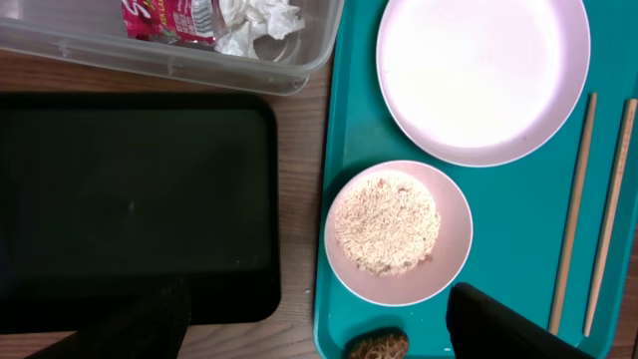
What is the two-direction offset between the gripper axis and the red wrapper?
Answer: 4.0 inches left, 2.9 inches up
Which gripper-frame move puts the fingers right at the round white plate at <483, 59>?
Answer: 5.8 inches right, 1.7 inches up, 9.2 inches forward
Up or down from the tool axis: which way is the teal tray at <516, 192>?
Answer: down
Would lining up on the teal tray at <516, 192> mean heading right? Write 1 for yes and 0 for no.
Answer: 1
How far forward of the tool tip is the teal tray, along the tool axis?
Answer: 8.0 inches
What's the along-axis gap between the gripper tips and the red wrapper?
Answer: 6.9 inches
